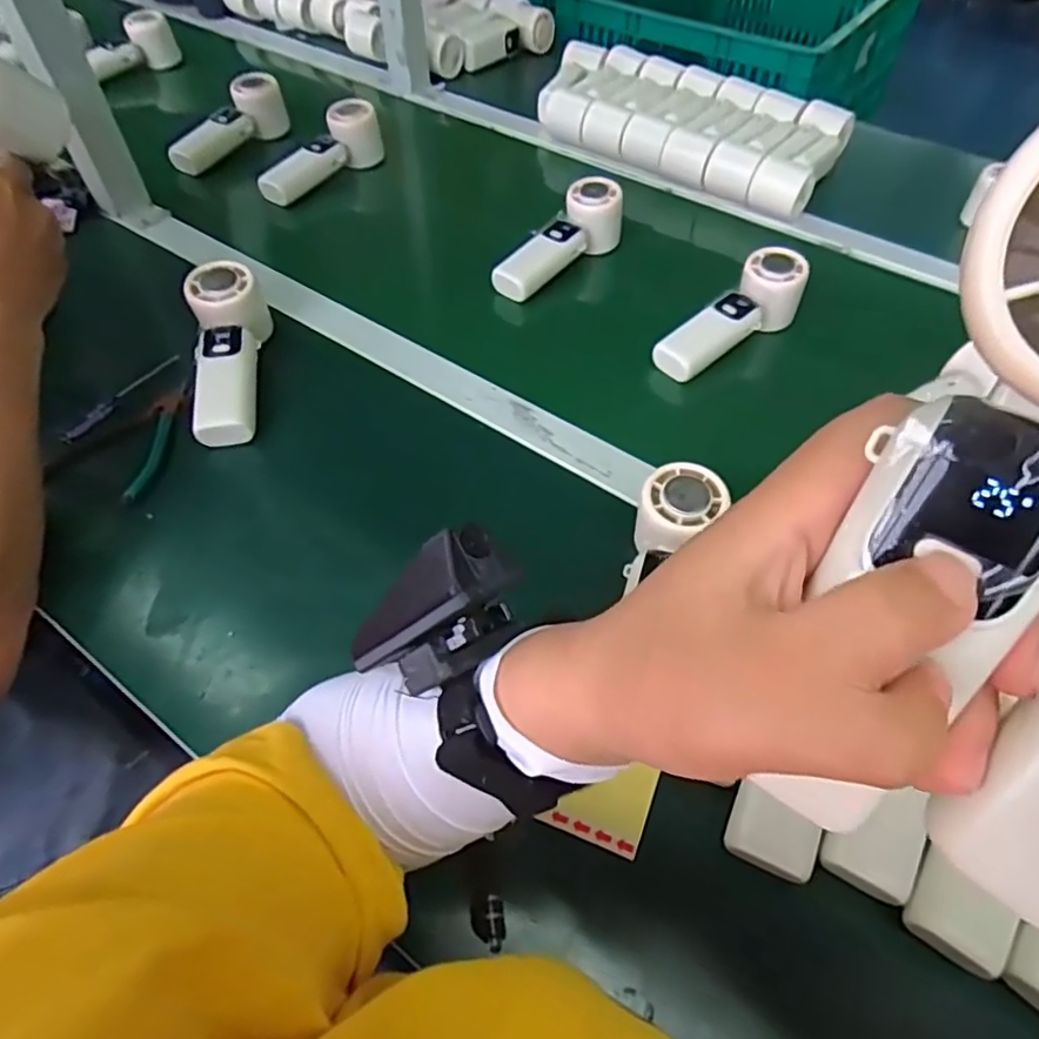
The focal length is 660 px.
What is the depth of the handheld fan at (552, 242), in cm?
65.3
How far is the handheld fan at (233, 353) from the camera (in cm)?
53.5
